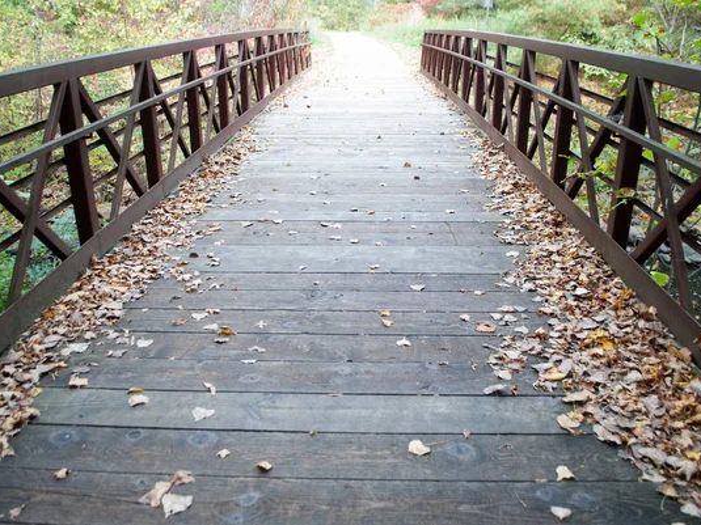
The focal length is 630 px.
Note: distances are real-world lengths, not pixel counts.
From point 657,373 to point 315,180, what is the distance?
175 inches

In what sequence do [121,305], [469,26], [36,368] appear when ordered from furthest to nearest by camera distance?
[469,26]
[121,305]
[36,368]

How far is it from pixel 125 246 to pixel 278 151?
3.66 metres

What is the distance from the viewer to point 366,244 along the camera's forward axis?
16.3 ft

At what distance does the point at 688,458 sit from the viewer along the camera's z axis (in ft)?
8.20

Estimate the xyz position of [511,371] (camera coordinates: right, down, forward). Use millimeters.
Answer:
(812, 548, 3194)

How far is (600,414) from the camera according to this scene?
111 inches

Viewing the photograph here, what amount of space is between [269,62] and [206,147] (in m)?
5.39

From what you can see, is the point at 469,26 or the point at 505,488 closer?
the point at 505,488

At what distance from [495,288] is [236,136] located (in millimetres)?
5594

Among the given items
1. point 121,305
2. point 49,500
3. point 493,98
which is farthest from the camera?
point 493,98

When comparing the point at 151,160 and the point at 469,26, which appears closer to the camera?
the point at 151,160

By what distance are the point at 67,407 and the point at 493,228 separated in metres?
3.59

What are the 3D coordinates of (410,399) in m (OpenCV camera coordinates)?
(0.28, 0.64, 2.96)

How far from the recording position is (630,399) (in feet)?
9.50

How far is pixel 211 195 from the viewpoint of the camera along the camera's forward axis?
6.21 metres

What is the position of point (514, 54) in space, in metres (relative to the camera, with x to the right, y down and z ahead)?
(5.57, -7.08, 21.55)

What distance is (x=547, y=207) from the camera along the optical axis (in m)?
5.62

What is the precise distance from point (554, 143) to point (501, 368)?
2964 mm

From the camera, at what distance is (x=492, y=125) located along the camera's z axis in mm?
8357

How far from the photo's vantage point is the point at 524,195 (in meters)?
6.01

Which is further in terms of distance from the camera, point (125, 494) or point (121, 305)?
point (121, 305)

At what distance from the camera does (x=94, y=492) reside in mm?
2376
